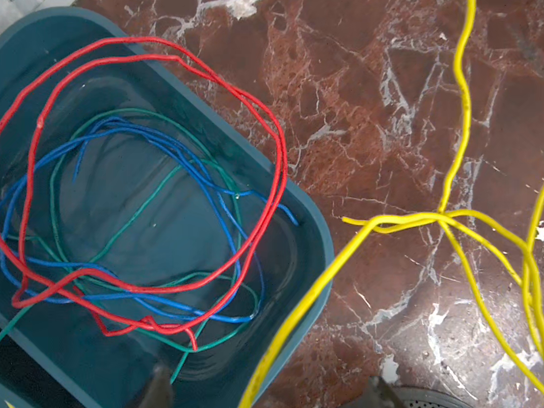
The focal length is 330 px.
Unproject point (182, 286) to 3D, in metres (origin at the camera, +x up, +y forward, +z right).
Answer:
(-0.050, 0.211, -0.057)

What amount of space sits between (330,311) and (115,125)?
209 millimetres

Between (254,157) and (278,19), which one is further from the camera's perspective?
(278,19)

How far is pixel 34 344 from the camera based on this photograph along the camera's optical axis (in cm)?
18.3

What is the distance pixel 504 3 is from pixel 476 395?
0.966 ft

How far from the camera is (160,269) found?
0.818 feet

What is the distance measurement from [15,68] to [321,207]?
0.223 meters

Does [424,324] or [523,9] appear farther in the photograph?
[523,9]

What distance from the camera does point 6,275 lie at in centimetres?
20.3

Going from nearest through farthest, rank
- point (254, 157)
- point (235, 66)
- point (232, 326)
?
point (254, 157) < point (232, 326) < point (235, 66)

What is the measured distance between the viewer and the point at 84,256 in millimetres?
247

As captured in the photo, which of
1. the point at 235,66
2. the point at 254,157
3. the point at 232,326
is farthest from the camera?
the point at 235,66

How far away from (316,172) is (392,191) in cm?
6.1

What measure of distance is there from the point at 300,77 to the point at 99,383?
0.797 feet

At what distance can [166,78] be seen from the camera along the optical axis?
0.196 meters

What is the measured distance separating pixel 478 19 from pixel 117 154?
0.310 meters

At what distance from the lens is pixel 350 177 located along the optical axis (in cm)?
26.3

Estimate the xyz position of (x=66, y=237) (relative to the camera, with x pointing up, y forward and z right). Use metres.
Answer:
(-0.024, 0.248, -0.156)

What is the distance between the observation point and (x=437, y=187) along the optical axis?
26.4 centimetres

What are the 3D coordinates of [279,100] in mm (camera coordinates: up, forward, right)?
(77, 266, 6)

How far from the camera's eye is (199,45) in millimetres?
267

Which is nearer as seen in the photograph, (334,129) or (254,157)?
(254,157)

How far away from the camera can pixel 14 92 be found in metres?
0.213
